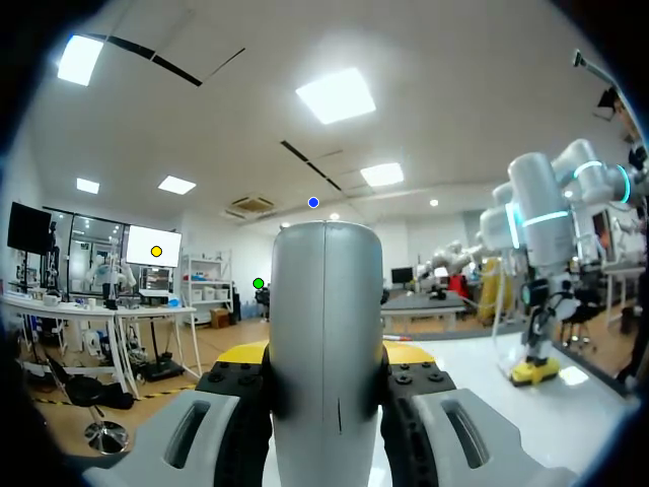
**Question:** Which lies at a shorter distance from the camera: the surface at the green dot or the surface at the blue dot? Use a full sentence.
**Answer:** Between the surface at the green dot and the surface at the blue dot, the one more in the foreground is the surface at the blue dot.

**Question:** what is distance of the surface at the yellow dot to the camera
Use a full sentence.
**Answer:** The camera depth at the surface at the yellow dot is 1.60 meters.

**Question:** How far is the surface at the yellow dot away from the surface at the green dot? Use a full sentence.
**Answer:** The actual distance between the surface at the yellow dot and the surface at the green dot is close to 3.95 meters.

